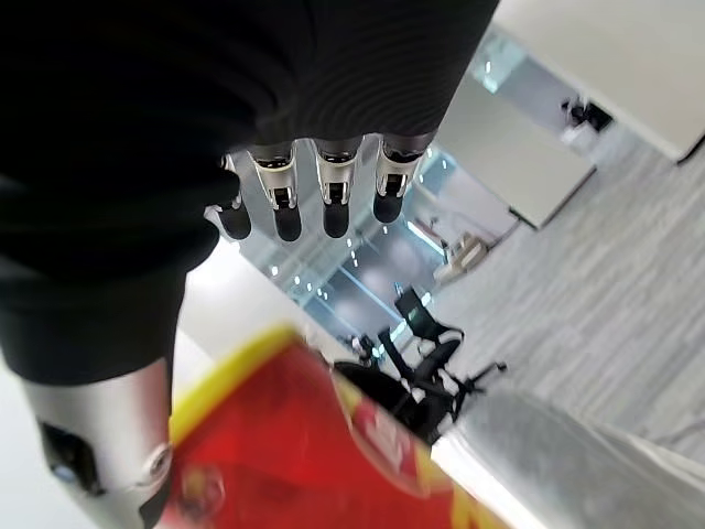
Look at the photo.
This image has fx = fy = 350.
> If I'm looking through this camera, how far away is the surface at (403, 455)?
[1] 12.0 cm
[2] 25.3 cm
[1] 12.0 cm
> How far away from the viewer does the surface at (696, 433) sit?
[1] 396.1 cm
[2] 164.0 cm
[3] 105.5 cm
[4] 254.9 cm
[3] 105.5 cm
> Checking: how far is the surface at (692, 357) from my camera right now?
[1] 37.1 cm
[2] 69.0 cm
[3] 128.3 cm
[3] 128.3 cm
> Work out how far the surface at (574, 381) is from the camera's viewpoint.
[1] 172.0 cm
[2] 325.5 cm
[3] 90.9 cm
[1] 172.0 cm
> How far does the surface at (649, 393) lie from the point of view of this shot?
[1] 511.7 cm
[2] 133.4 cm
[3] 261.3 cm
[2] 133.4 cm
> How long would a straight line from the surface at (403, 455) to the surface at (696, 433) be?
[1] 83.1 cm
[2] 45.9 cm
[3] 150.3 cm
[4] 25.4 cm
[3] 150.3 cm
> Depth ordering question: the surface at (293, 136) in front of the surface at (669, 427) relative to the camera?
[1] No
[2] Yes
[2] Yes
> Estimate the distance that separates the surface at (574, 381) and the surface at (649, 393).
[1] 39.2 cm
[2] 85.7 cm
[1] 39.2 cm
